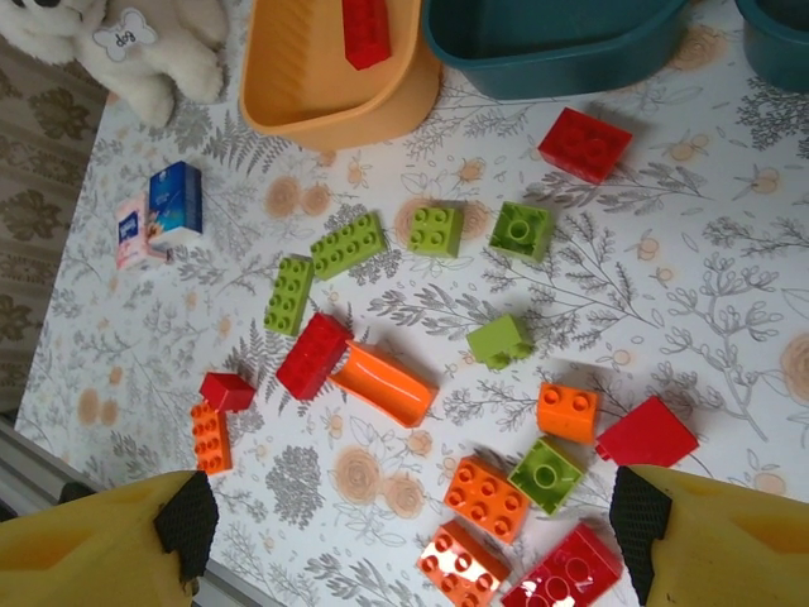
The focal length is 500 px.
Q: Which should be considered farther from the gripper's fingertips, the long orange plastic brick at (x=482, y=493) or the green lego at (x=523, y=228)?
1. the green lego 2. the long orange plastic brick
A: 1.
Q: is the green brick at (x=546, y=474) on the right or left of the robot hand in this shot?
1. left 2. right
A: 2.
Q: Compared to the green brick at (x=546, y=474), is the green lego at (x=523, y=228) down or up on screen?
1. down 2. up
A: 2.
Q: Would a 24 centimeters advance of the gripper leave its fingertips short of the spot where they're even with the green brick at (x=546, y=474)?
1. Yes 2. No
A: 2.
